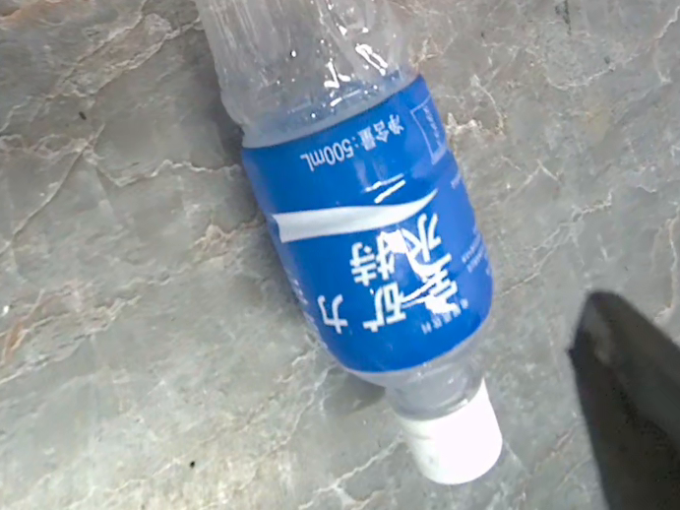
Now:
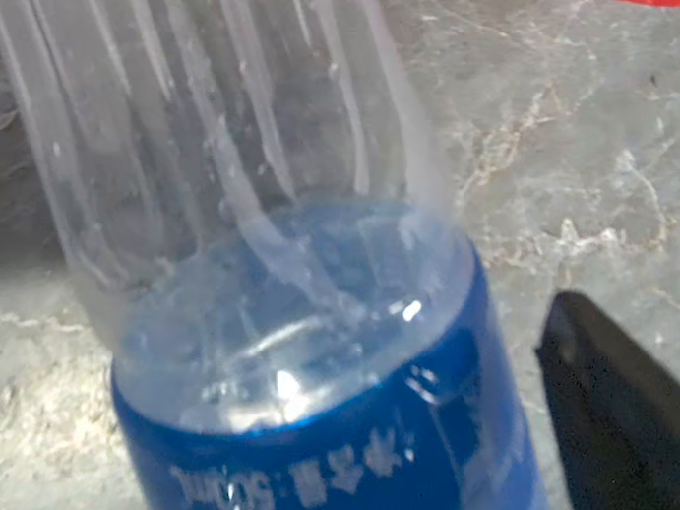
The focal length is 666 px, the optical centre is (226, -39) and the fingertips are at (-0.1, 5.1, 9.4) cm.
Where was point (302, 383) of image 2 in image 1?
[357, 100]
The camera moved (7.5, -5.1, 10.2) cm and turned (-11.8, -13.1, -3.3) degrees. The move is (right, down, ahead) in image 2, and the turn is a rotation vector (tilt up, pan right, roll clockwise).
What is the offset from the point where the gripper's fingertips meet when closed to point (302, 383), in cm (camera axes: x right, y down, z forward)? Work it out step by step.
In image 1: (357, 100)
Lens distortion: small
Corrected for the turn = (357, 100) rotated by (11.8, 13.1, 3.3) degrees = (516, -22)
Parallax in y = -22 - 383 = -405 px
Pixels from centre = -22 - (-39) = 17 px
Depth = (focal length × move down - pixels from centre × move ahead) / parallax = (666 × (-5.1) - 17 × 10.2) / (-405) = (-3396.6 - 173.4) / (-405) = -3570 / (-405) = 8.8 cm
Right of the camera ≈ 1.0 cm
Down from the camera ≈ 5.2 cm
From the fingertips = (right, down, depth) - fingertips = (1.0, 5.2, 8.8) - (-0.1, 5.1, 9.4) = (1.1, 0.1, -0.6) cm
Between the fingers? yes
